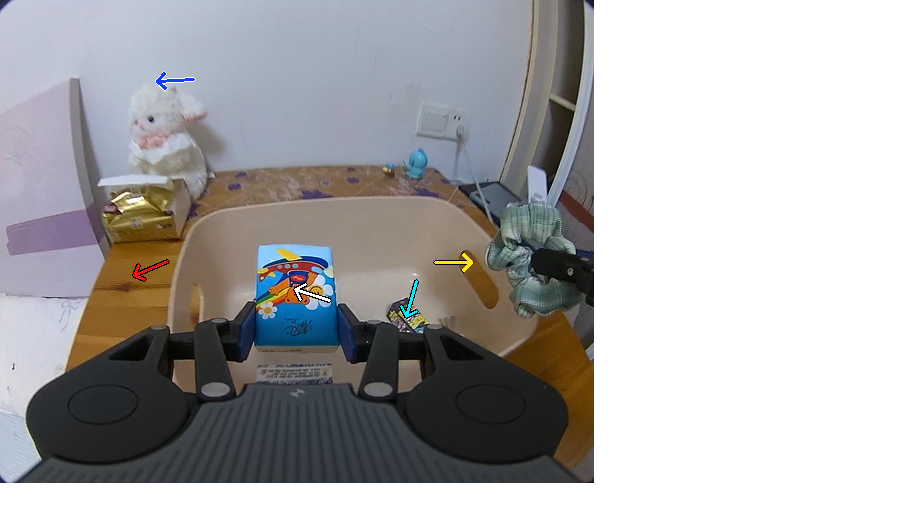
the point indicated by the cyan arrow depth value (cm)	28
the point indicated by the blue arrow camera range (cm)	44
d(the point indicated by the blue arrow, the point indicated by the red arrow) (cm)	39
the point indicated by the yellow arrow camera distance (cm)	30
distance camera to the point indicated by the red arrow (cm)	35
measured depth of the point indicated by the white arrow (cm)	15
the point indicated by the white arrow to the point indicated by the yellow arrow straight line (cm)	26
